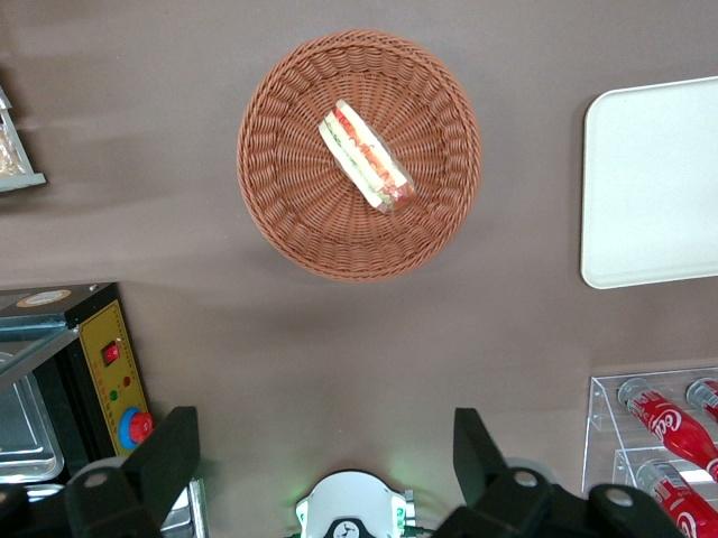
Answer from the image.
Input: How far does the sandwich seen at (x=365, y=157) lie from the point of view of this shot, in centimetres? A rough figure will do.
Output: 47 cm
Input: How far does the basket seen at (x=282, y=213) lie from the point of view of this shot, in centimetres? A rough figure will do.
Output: 57 cm
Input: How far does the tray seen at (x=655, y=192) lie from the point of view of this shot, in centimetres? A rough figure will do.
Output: 58 cm
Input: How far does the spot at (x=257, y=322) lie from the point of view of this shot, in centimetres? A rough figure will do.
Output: 65 cm
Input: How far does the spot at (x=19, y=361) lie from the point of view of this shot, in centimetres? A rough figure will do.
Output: 44 cm
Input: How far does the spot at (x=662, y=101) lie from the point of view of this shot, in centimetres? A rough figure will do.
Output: 55 cm
